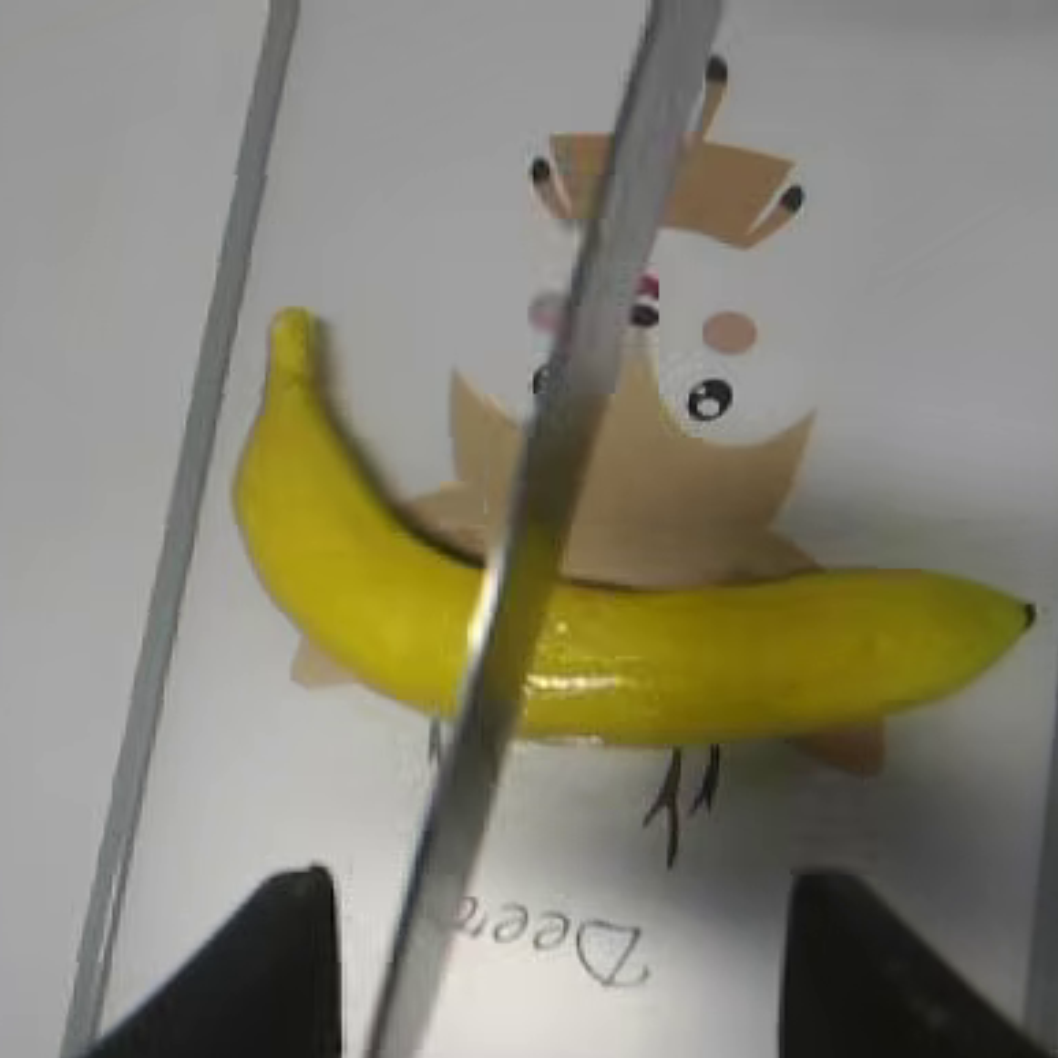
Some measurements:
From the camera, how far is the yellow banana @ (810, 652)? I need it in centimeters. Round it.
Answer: 28 centimetres
